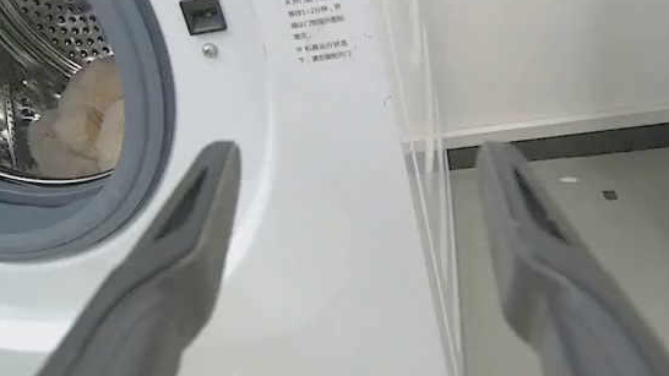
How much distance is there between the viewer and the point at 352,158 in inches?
14.06

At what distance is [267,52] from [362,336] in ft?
0.751

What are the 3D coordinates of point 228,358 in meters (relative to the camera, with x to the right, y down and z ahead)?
(-0.082, 0.131, 0.485)

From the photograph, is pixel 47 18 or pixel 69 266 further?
pixel 47 18

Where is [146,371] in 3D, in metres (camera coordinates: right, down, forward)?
(-0.022, 0.021, 0.073)

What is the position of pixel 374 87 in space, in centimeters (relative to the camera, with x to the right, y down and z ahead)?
(2.2, -5.6, 32.8)

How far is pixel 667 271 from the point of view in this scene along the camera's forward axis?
71.7cm

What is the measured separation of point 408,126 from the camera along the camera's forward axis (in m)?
0.387

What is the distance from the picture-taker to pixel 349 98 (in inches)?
13.13

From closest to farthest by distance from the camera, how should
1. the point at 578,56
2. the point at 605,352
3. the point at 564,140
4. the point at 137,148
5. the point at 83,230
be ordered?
the point at 605,352 < the point at 137,148 < the point at 83,230 < the point at 578,56 < the point at 564,140

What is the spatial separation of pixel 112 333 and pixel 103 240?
414 millimetres

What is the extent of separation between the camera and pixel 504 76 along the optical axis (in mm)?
872

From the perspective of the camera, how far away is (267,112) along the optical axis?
367 millimetres

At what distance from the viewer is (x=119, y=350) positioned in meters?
0.073

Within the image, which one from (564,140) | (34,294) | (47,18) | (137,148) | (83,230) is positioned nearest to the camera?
(137,148)

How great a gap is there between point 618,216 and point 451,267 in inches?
11.70

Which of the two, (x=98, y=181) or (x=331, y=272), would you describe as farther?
(x=98, y=181)

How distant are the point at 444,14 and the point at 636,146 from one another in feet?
1.186

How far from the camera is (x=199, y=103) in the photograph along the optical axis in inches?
14.68

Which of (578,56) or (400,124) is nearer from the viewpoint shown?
(400,124)

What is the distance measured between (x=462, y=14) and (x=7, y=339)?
0.662 meters

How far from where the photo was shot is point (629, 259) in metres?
0.745

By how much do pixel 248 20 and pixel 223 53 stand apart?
28mm
